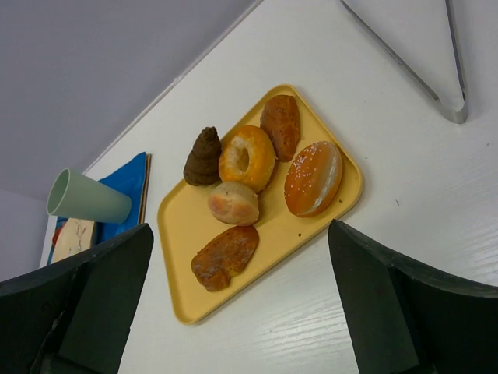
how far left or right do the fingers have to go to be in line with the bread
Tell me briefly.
0.013 metres left or so.
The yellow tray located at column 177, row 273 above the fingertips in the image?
Nope.
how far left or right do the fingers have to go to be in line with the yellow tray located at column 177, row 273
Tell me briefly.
0.101 metres left or so.
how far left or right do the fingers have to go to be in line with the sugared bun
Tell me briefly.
0.068 metres right or so.
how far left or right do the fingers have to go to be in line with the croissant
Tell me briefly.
0.056 metres left or so.
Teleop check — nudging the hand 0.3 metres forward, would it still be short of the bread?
Nope.
